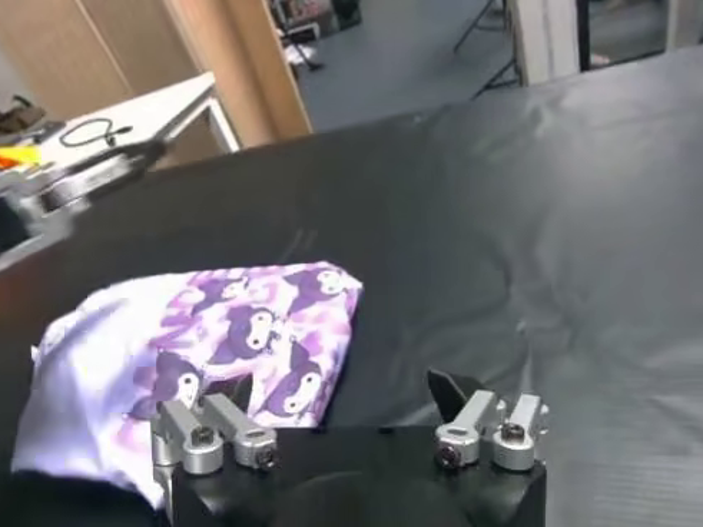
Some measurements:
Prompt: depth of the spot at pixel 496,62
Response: 289 centimeters.

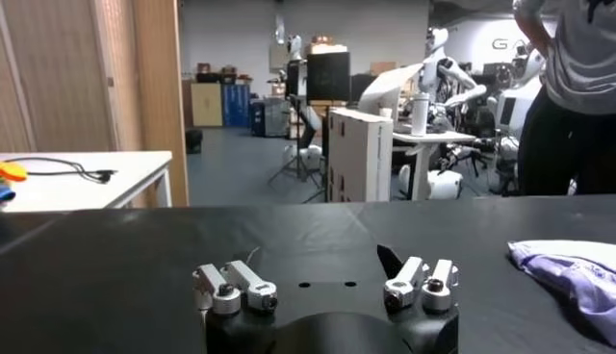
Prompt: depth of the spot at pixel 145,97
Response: 210 centimeters.

